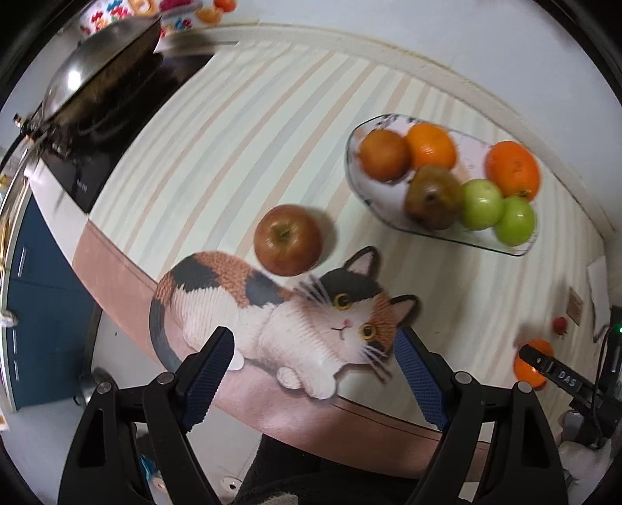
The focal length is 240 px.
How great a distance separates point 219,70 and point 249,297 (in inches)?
16.17

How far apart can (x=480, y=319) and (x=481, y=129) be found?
29.8cm

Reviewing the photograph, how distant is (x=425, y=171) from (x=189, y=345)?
29.6cm

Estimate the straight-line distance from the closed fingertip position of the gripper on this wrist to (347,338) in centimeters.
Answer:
10.7

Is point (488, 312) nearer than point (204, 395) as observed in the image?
No

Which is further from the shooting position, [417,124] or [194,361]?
[417,124]

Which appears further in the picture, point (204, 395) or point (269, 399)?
point (269, 399)

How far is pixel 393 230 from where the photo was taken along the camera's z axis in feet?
0.797

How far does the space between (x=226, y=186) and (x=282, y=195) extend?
71 millimetres

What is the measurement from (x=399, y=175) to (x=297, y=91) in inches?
8.35

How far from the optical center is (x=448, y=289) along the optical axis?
229 millimetres

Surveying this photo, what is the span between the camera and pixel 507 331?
21.6 centimetres

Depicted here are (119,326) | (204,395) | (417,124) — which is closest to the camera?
(204,395)

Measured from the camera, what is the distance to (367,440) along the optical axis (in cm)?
20.2

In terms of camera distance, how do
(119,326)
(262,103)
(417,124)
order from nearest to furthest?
(417,124) < (119,326) < (262,103)

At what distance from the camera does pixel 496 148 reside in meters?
0.202

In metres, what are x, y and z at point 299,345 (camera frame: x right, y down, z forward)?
(-0.013, 0.081, 0.225)

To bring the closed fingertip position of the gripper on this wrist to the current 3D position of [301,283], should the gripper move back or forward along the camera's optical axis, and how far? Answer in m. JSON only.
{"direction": "forward", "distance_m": 0.106}

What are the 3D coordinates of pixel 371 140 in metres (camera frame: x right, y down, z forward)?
(0.056, -0.118, 0.203)

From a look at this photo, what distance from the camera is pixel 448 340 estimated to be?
0.720ft

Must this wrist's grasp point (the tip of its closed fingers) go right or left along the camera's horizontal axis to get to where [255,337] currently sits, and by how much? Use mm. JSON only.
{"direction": "left", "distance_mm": 57}

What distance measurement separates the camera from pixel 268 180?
259mm

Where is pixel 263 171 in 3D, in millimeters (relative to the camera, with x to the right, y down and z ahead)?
(-57, -107, 261)

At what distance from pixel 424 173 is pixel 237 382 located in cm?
27.3

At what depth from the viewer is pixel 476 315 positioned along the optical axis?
223mm

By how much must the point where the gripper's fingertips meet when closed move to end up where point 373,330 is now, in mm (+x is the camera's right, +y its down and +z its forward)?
(60, 32, 95)

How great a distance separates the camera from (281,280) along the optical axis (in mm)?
237
